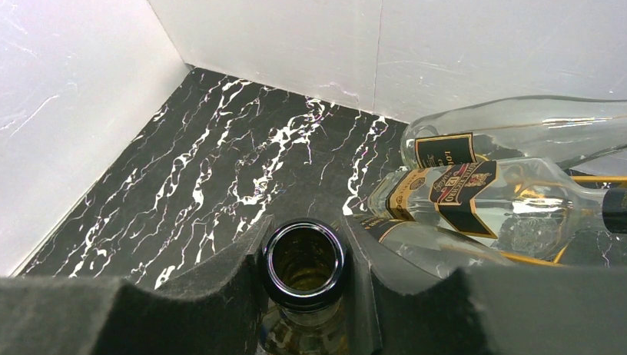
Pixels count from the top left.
how about pixel (303, 135), is it farther than 700 mm from the camera
Answer:
No
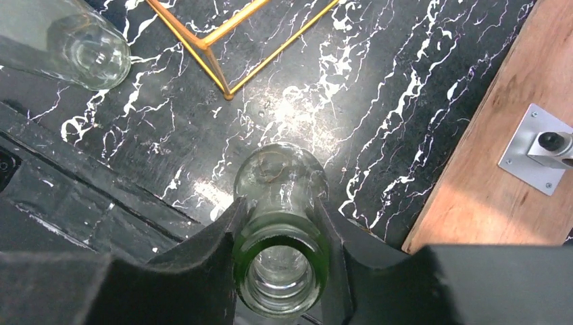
how about pixel (261, 142), is it farther than 200 mm from the camera
Answer:
Yes
